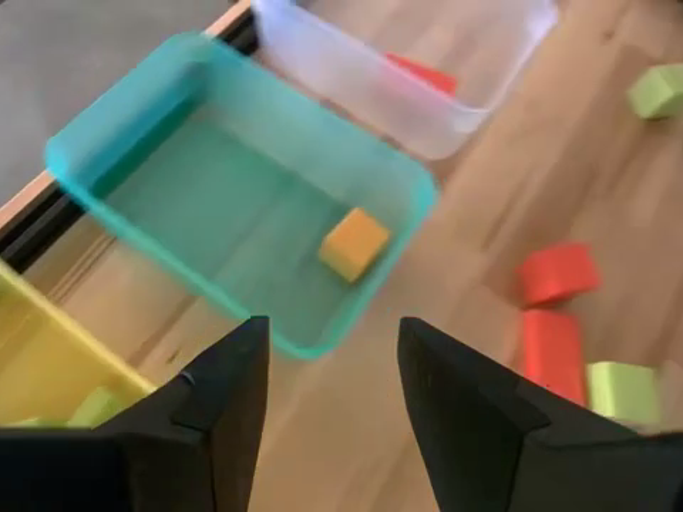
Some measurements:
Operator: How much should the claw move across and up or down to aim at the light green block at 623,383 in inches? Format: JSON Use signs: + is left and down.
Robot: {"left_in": -6.8, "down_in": 3.8}
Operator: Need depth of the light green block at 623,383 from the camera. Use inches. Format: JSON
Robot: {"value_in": 10.1}
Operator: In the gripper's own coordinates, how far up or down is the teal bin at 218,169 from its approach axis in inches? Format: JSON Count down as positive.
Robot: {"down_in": -0.2}
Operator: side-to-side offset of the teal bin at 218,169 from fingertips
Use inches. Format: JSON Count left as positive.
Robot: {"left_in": 2.6}
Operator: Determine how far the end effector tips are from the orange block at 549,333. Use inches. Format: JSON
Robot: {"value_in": 8.8}
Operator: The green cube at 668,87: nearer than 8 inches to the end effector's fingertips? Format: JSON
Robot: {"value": false}
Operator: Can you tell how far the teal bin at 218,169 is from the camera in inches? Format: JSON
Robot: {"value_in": 12.5}
